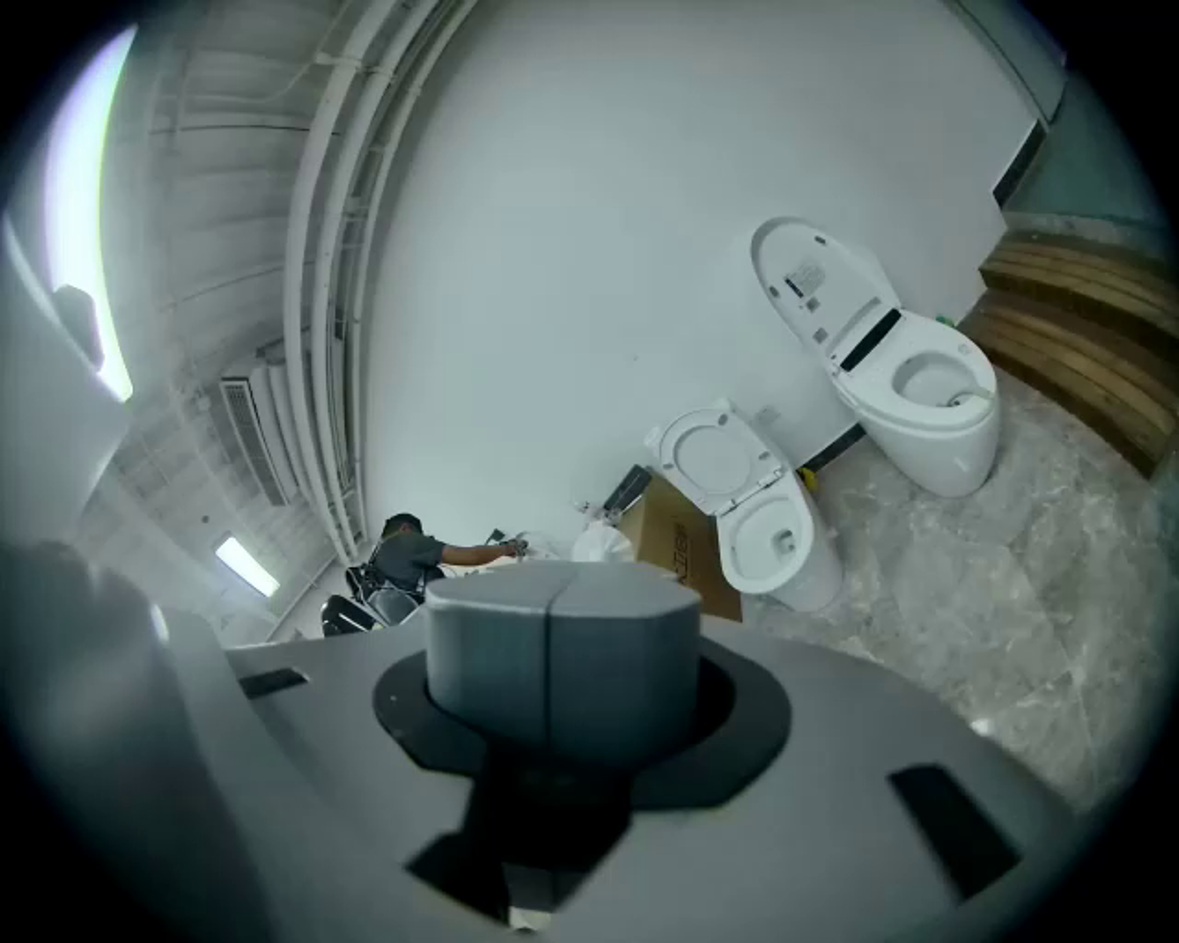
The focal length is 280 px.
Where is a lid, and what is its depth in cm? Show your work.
Location: (710, 454)
Edges: (673, 482), (753, 429)
Size in the image = sqrt((753 - 673)^2 + (482 - 429)^2) = 96 px
Actual size ≈ 35.2 cm
Distance from the camera = focal length * actual size / size in the image = 280 * 35.2 / 96 = 102.7 cm
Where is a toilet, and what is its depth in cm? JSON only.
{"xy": [776, 542], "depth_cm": 97.9}
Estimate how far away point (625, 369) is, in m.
1.173
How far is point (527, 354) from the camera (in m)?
1.247
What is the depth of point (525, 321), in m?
1.159
